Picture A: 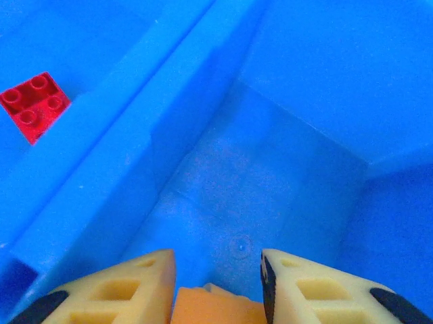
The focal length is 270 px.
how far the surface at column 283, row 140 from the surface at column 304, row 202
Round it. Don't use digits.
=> five centimetres
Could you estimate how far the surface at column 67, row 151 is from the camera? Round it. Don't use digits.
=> seven centimetres
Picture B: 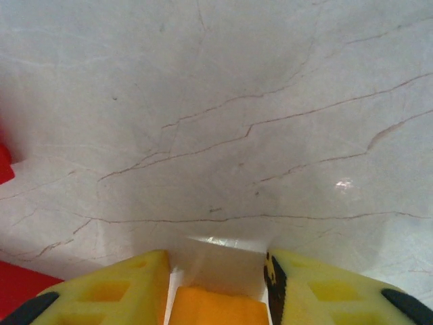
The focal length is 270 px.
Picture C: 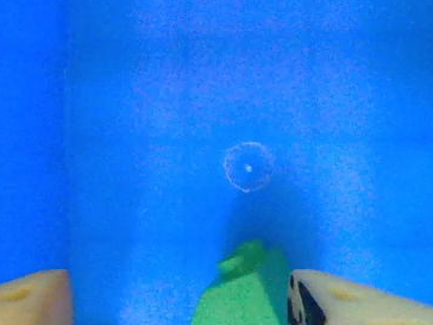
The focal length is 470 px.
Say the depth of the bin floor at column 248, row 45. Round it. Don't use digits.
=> fifteen centimetres
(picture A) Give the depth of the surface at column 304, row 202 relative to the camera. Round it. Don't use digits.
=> nineteen centimetres
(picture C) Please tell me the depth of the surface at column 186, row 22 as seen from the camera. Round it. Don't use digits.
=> fifteen centimetres
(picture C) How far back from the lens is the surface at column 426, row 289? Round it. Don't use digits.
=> fifteen centimetres
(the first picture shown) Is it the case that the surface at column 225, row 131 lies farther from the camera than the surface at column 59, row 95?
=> yes
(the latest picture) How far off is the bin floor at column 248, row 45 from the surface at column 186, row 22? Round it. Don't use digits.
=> two centimetres
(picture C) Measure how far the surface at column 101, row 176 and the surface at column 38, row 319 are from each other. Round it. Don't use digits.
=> nine centimetres
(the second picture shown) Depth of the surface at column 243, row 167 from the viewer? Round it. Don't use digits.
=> eight centimetres
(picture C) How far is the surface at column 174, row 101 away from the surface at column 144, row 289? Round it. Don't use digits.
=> six centimetres
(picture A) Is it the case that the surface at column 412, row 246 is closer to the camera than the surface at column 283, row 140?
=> yes
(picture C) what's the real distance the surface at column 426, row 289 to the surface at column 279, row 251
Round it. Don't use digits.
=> five centimetres
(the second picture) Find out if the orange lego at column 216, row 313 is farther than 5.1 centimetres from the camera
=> yes
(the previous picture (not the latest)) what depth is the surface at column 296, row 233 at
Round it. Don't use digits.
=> nine centimetres
